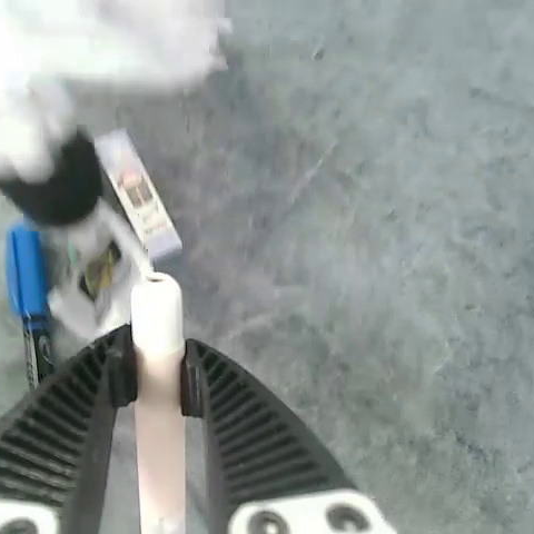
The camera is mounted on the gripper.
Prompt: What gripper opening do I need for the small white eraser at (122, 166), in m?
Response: approx. 0.017 m

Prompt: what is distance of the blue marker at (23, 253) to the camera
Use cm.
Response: approx. 22.5 cm

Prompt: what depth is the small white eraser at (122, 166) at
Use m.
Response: approx. 0.239 m

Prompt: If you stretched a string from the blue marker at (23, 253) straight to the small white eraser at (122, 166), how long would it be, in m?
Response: approx. 0.061 m

